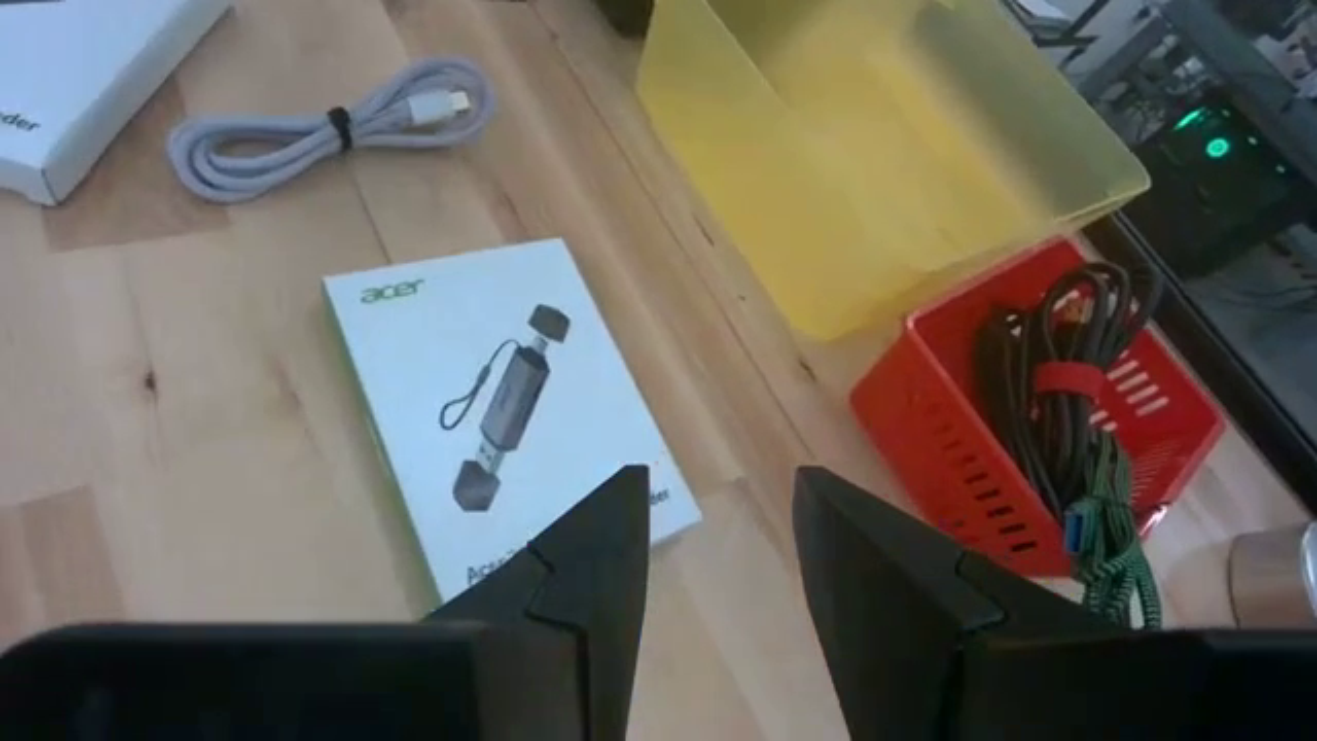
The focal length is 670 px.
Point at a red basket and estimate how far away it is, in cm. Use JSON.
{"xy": [912, 400], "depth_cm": 25.4}
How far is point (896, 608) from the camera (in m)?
0.071
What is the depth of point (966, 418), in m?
0.233
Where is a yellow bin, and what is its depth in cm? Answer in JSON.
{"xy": [894, 147], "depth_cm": 41.4}
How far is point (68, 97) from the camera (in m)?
0.200
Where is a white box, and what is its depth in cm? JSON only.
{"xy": [433, 315], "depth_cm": 21.3}
